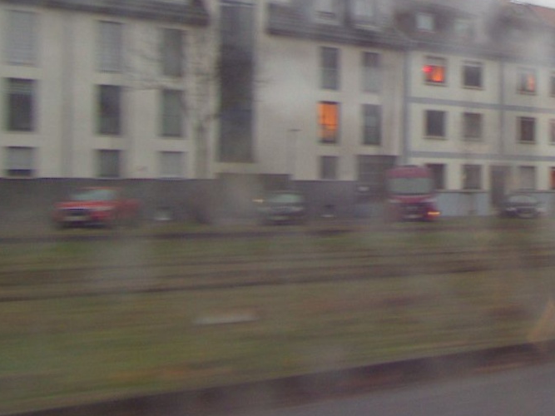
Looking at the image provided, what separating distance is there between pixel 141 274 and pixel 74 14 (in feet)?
96.3

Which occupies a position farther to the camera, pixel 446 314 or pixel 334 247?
pixel 334 247

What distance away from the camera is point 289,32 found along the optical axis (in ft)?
140

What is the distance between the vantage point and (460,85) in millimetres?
48080

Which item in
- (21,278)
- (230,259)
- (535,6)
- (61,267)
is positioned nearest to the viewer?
(21,278)

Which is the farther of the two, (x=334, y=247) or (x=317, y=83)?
(x=317, y=83)

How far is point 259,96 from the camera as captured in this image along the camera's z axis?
4216 centimetres

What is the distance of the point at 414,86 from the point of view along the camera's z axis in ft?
153

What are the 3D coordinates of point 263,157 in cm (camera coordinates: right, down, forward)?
(-59, -246, 4233)

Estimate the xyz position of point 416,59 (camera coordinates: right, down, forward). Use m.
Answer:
(8.05, -8.24, 46.51)

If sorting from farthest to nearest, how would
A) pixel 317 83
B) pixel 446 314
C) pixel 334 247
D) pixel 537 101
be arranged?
pixel 537 101 > pixel 317 83 > pixel 334 247 > pixel 446 314

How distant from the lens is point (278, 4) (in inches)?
1694

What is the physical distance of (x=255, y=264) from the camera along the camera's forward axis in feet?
40.1

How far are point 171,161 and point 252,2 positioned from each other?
8.96 metres

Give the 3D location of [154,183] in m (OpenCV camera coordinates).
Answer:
(-5.62, -1.15, 39.90)

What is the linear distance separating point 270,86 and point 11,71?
12161mm

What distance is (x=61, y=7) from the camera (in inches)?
1482

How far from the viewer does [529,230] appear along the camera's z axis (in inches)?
807

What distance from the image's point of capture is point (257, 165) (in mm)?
42452

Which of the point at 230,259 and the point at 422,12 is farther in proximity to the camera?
the point at 422,12

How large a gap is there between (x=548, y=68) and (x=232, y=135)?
23.1 m

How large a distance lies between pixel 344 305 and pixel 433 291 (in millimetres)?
1630

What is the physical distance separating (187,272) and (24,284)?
1999mm
